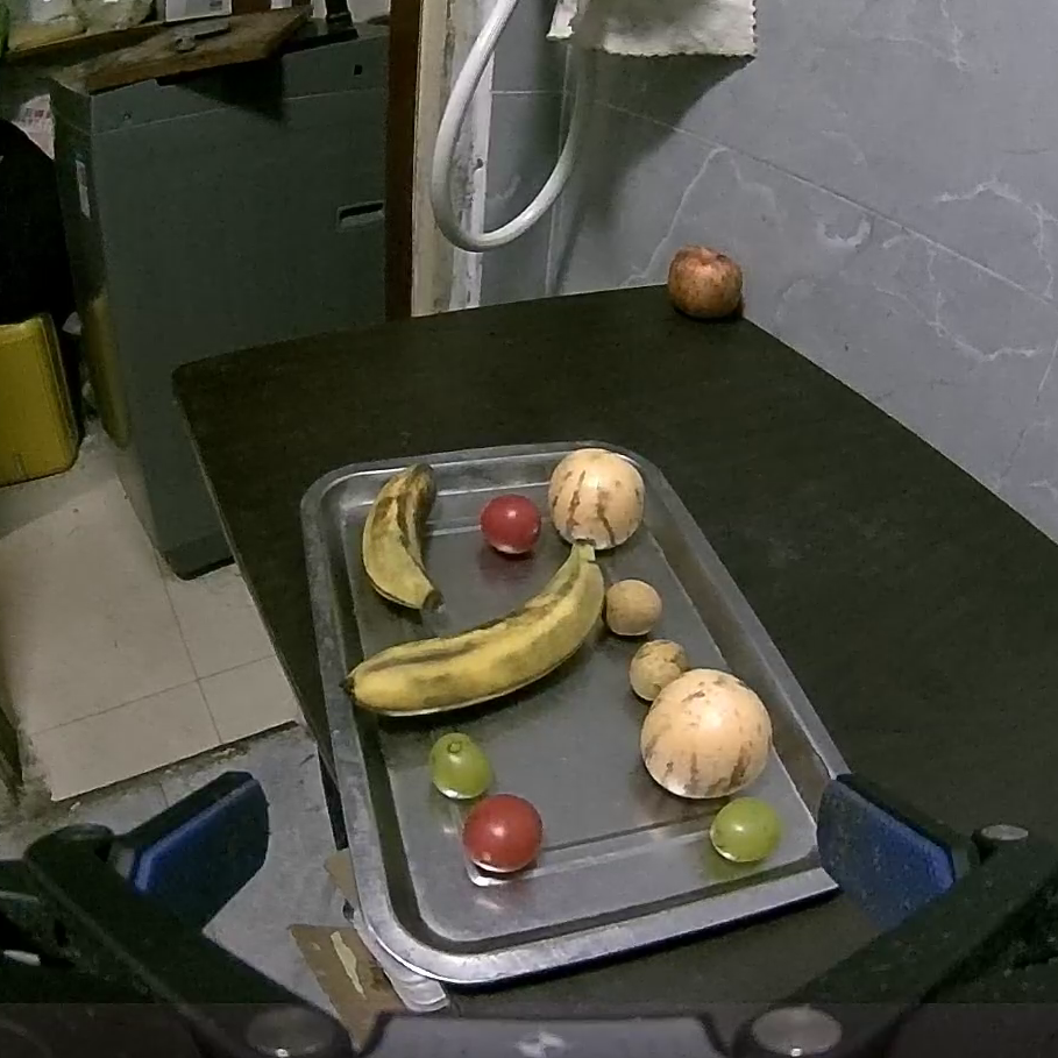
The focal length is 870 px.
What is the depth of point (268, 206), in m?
1.131
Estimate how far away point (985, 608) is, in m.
0.457
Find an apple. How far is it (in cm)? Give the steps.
Position in the image: (704, 281)
Edges: (667, 283), (743, 283)
Apparent size = 743 - 667 = 76 px
True size ≈ 6.4 cm
Depth = focal length × true size / apparent size = 870 × 6.4 / 76 = 73.3 cm
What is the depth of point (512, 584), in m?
0.439
